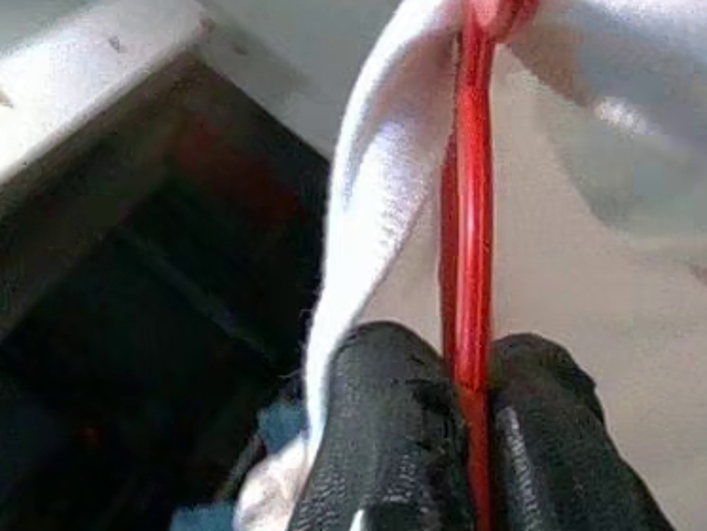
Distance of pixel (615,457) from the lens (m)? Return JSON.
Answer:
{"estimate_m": 0.069}
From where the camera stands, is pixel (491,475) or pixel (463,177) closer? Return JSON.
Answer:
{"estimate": "pixel (491,475)"}
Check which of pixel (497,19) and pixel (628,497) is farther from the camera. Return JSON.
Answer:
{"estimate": "pixel (497,19)"}
